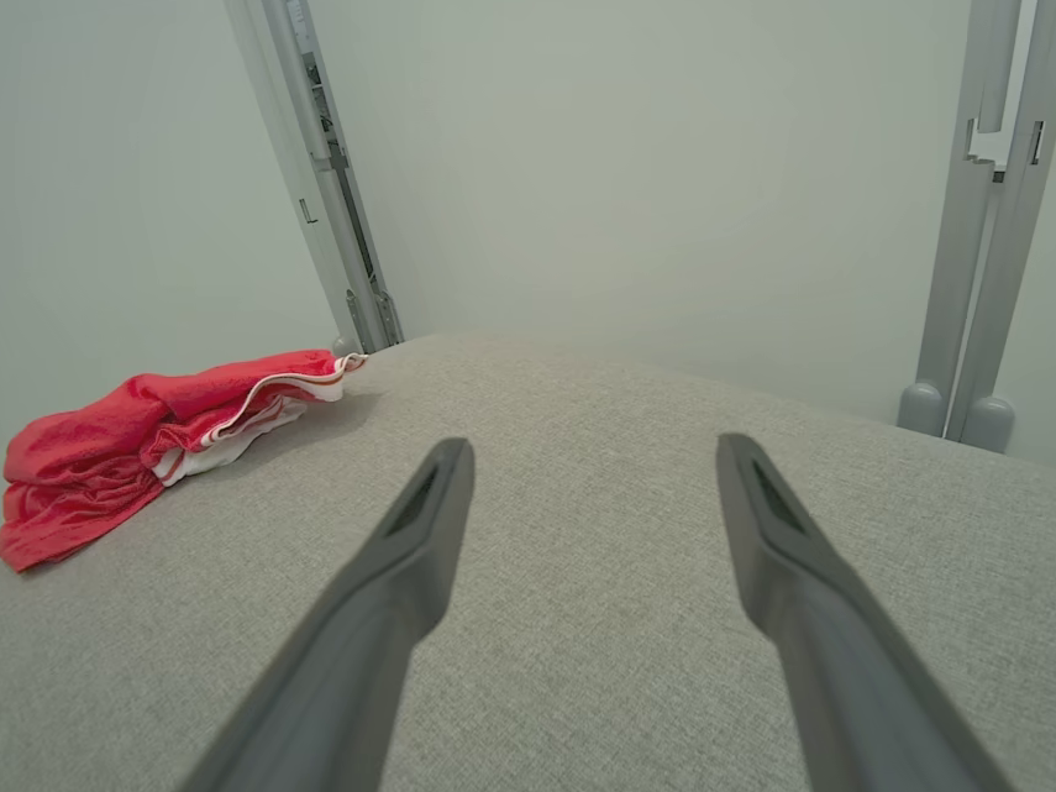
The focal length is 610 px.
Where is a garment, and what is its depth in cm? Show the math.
Location: (103, 455)
Endpoints: (136, 377), (191, 473)
Span in pixels = √((191 − 136)² + (473 − 377)²) = 111 px
Physical span ≈ 7.7 cm
Distance = focal length × physical span ÷ span in pixels = 610 × 7.7 ÷ 111 = 42.3 cm
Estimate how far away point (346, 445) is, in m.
0.434
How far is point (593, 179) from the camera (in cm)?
81.7
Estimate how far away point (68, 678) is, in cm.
29.5
